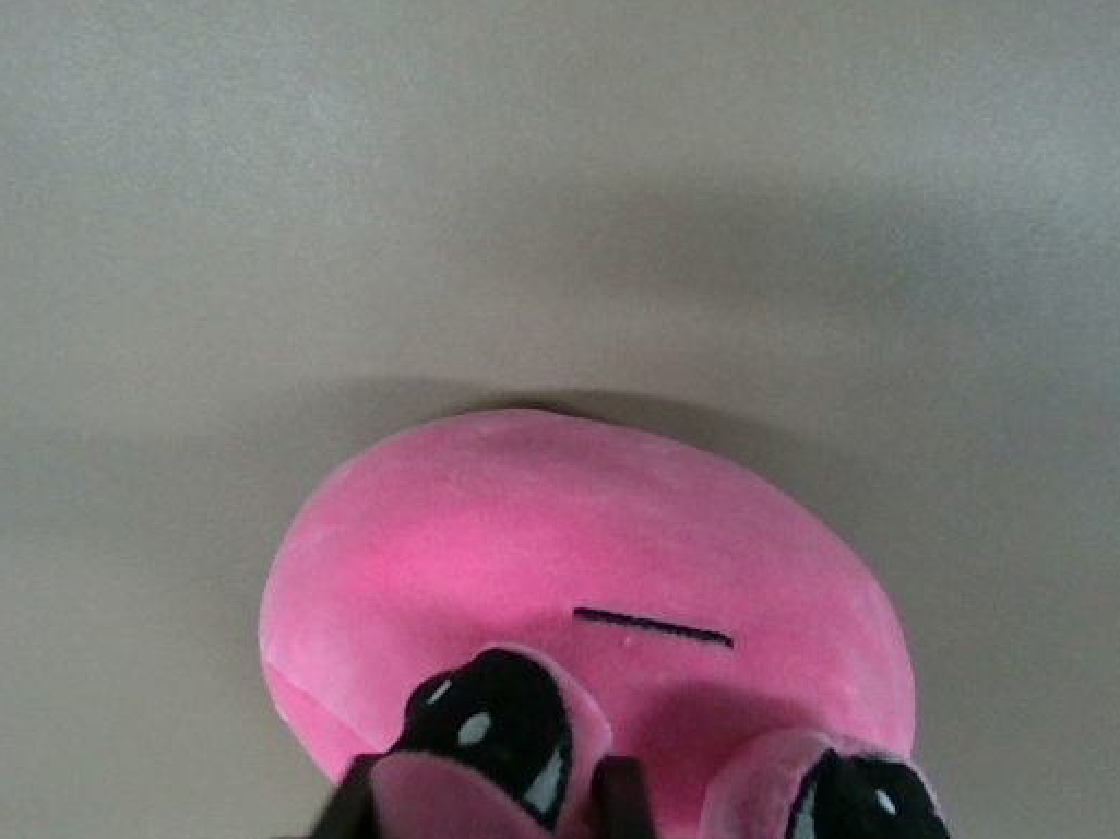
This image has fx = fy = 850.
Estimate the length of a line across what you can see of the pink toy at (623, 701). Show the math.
Actual size ≈ 15.1 cm
Opposite edges: (287, 720), (910, 685)
Size in the image = √((910 - 287)² + (720 - 685)²) = 624 px
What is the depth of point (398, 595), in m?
0.189
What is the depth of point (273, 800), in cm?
34.8
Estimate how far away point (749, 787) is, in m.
0.155
